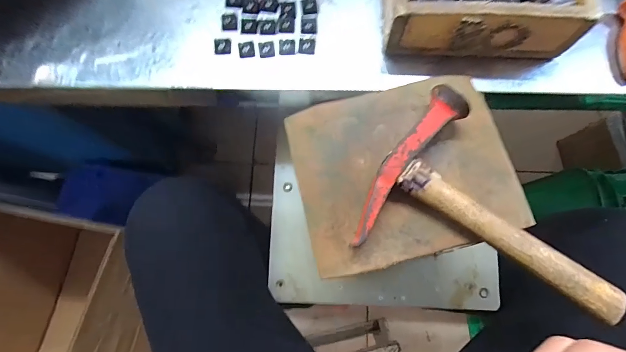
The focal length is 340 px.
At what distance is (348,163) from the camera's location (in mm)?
294

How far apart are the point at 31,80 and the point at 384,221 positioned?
1.313 feet

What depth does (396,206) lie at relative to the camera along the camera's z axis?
0.289 metres

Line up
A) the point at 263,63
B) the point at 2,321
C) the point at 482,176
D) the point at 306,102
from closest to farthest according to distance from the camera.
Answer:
the point at 482,176, the point at 263,63, the point at 306,102, the point at 2,321

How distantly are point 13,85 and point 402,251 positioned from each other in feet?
1.420

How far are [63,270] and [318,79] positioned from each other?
81.0cm

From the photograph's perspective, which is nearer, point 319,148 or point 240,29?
point 319,148

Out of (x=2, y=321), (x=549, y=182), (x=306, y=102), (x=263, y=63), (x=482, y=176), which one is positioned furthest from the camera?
(x=2, y=321)

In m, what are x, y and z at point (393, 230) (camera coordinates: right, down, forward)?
(0.067, 0.045, 0.282)

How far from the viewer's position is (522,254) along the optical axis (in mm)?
260

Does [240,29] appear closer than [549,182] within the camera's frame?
Yes

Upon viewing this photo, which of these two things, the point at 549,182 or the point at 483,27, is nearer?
the point at 483,27

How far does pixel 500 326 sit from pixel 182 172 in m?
0.988

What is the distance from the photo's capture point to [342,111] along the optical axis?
317 mm

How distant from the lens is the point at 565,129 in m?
1.162

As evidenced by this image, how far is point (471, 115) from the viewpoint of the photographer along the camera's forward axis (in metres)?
0.305

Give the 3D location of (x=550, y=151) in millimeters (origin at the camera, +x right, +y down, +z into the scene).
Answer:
(845, -87, 1209)

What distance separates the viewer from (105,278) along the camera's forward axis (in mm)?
500

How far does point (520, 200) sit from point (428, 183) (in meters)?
0.093

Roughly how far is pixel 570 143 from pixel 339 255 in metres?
1.228

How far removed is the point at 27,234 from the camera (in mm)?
710

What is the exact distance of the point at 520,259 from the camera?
26.1cm

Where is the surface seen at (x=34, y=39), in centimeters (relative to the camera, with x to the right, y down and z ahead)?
(-32.7, -16.0, 39.9)
